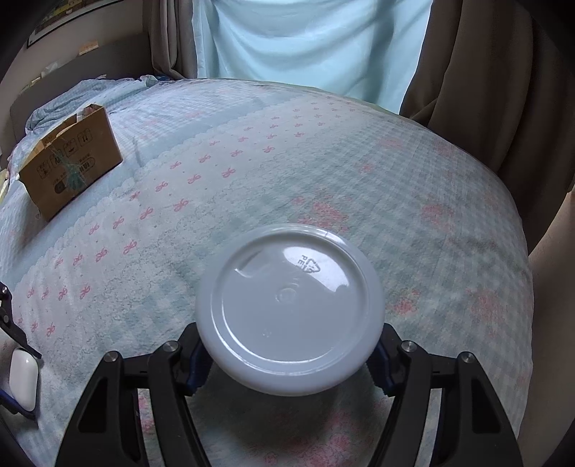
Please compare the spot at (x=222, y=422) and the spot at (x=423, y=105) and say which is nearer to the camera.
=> The spot at (x=222, y=422)
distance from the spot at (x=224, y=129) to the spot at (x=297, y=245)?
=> 11.2in
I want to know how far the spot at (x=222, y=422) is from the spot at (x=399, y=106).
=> 32.1in
